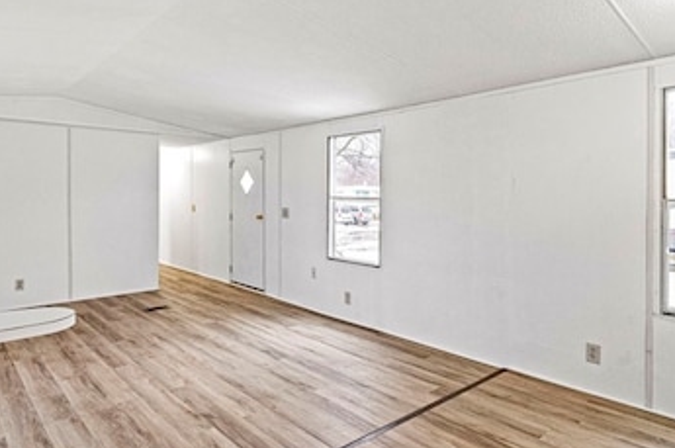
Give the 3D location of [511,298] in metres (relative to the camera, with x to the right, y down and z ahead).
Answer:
(1.32, 0.57, 3.63)

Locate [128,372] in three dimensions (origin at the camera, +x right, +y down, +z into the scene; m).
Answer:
(-1.65, 1.14, 3.22)

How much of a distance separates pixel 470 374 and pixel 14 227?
16.4 feet

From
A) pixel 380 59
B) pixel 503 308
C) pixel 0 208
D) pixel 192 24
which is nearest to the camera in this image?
pixel 192 24

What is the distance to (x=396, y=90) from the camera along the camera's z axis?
12.1 feet

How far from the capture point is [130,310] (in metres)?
4.88

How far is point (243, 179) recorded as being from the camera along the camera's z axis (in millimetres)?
6187

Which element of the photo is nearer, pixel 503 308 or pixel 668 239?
pixel 668 239

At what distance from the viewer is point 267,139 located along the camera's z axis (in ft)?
18.9

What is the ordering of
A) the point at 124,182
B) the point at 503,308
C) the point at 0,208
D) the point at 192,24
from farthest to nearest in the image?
the point at 124,182
the point at 0,208
the point at 503,308
the point at 192,24

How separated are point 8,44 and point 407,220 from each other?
3.54 metres

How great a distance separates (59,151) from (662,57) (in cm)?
578

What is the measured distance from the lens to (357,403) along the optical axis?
2.95 metres

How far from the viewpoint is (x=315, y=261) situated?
518 cm

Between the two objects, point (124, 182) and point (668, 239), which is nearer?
point (668, 239)

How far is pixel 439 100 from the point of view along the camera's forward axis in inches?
155

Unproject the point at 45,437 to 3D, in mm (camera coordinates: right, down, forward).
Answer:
(-1667, 1198, 2316)

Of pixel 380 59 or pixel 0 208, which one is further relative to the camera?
pixel 0 208

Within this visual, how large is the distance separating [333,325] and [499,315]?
171 centimetres

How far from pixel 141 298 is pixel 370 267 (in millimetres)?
3049

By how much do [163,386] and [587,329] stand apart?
301cm

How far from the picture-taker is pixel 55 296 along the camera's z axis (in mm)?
4962

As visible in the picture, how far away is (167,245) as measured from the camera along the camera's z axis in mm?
7926
